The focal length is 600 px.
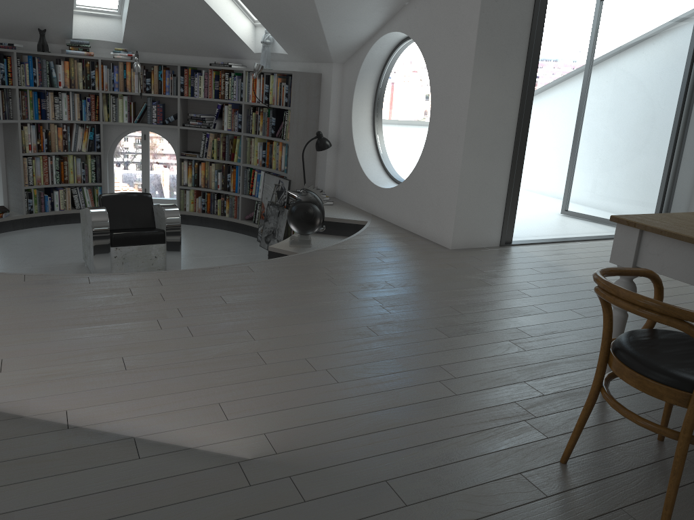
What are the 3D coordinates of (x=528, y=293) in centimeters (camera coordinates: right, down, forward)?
(121, 34, 400)

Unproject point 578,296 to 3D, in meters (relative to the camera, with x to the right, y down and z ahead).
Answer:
(1.55, 0.36, 4.02)

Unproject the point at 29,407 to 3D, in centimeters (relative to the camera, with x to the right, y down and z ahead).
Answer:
(-118, 62, 223)

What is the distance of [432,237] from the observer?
17.1 feet

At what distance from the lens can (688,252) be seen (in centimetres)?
229

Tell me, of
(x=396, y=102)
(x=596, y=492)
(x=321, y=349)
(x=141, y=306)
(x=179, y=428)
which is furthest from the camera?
(x=396, y=102)

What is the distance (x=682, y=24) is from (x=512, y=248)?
2370 cm

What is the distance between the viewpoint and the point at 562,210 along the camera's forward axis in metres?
6.87

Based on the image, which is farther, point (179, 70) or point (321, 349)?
point (179, 70)

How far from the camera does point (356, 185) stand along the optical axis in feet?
21.1

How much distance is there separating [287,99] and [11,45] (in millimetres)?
3093

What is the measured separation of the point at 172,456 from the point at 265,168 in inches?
218

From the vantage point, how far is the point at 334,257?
4.49 metres

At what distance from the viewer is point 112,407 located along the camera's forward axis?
2.27m

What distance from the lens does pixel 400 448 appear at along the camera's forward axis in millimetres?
2157

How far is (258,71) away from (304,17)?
1.29 metres

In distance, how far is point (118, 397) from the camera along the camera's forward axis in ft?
7.72

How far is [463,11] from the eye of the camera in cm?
469

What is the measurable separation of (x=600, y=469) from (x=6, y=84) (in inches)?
279

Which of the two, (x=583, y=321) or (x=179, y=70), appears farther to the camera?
(x=179, y=70)

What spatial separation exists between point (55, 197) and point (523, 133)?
5.60 metres

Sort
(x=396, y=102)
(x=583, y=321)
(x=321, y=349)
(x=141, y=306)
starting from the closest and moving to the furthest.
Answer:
1. (x=321, y=349)
2. (x=141, y=306)
3. (x=583, y=321)
4. (x=396, y=102)

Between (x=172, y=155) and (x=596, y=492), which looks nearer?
(x=596, y=492)
